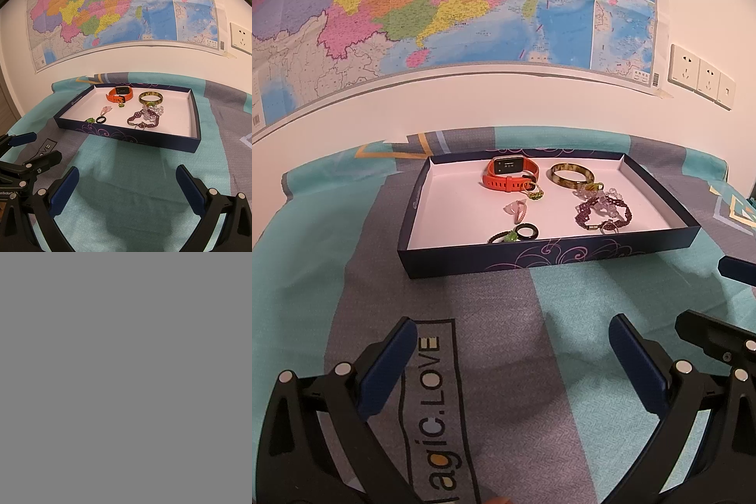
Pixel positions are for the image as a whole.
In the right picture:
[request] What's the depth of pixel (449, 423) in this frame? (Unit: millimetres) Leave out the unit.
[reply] 110
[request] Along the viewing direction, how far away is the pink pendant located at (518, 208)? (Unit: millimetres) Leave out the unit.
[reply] 242
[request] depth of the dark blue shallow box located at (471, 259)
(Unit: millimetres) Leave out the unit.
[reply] 181
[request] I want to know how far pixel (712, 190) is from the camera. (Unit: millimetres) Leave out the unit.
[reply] 326
